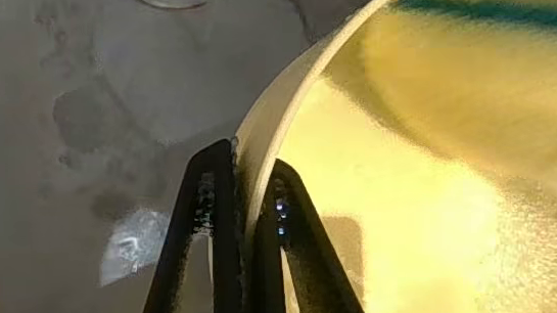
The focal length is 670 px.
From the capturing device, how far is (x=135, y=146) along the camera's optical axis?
18.29 inches

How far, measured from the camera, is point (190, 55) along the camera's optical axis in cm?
49.5

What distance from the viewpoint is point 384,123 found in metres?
0.18

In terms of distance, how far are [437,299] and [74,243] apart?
0.994ft

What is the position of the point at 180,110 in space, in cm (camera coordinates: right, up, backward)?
(-7.4, 3.2, -48.2)

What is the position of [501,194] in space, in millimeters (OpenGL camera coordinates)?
(60, -11, -195)

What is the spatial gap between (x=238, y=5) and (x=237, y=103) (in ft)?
0.26

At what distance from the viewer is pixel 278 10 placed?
1.726ft

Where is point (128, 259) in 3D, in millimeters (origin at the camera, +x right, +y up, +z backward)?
(-105, -72, -444)

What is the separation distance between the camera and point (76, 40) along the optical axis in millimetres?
470

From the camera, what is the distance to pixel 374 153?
18.2 cm

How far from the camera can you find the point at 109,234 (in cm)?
44.3

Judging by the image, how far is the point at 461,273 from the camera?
19.6 cm

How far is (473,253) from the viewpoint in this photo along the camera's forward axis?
0.644 feet
